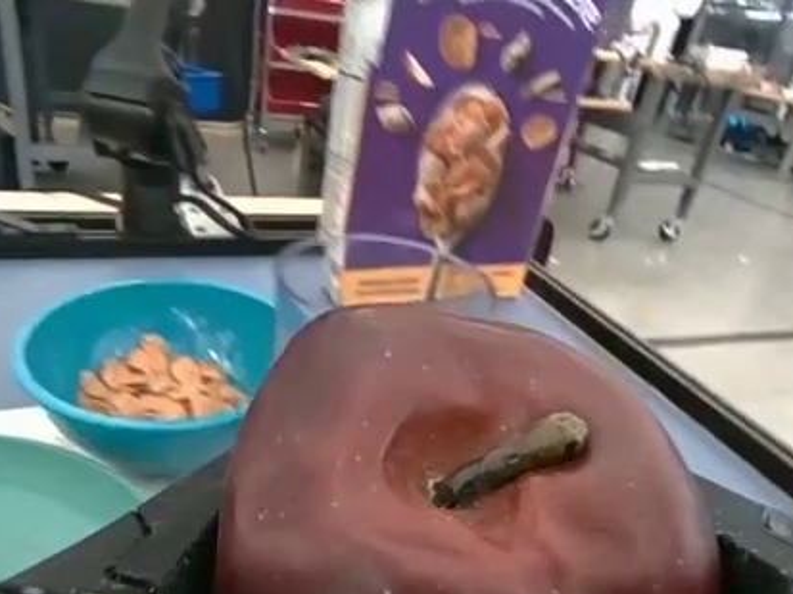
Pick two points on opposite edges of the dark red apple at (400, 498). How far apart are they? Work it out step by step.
Physical span ≈ 5.3 cm
Edge pixels: (225, 498), (699, 498)
Span in the image = 699 − 225 = 474 px
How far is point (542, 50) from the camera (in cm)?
46.2
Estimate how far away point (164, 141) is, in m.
0.512
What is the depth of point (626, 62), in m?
3.033
